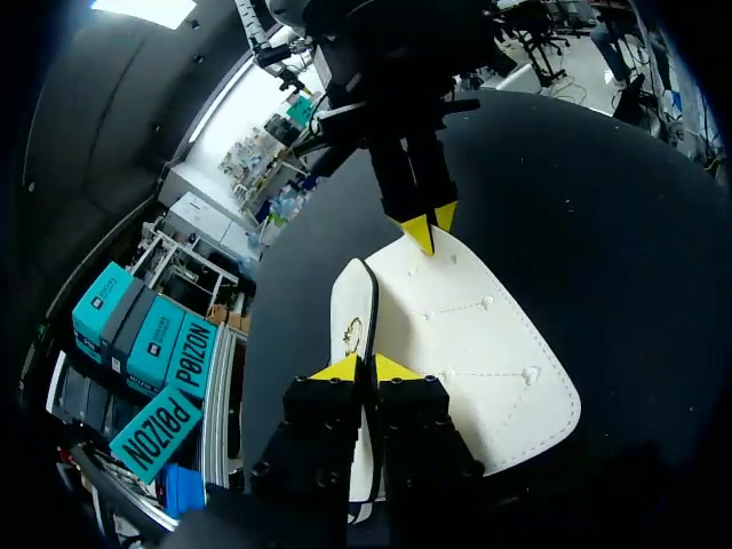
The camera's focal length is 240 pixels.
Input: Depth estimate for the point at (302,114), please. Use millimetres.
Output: Approximately 3463 mm.
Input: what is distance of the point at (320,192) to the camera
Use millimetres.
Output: Approximately 656 mm.
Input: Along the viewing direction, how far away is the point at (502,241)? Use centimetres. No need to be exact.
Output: Approximately 19 cm.
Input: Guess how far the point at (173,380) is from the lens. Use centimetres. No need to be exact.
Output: Approximately 57 cm.
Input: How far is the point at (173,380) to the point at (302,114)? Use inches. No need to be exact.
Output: Approximately 168 in.
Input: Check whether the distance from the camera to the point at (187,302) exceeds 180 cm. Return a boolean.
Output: True
